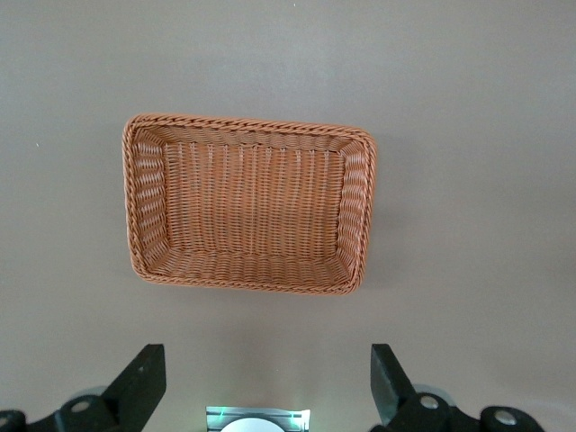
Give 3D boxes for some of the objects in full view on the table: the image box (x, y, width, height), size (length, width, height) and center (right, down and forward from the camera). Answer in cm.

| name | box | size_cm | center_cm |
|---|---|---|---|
| brown wicker basket | [123, 113, 253, 181] | [34.1, 24.3, 6.5] | [-5.5, -1.6, 52.2] |

